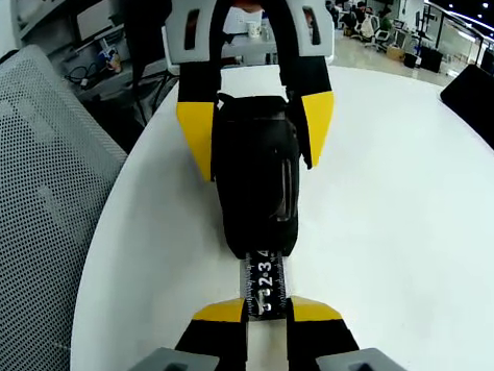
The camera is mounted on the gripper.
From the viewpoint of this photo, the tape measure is 0.13 m away.
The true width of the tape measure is 0.02 m.
